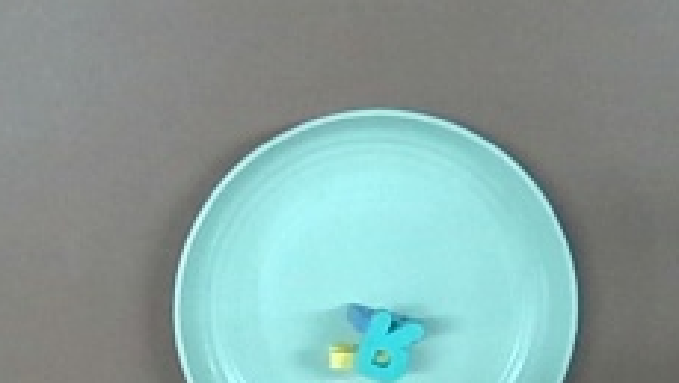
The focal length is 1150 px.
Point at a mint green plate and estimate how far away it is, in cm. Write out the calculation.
Position in the image: (392, 209)
Endpoints: (176, 308), (576, 308)
Apparent size = 576 - 176 = 400 px
Actual size ≈ 19.9 cm
Depth = focal length × actual size / apparent size = 1150 × 19.9 / 400 = 57.2 cm
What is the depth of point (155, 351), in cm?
60.3
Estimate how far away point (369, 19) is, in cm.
57.2
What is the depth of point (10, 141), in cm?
58.7
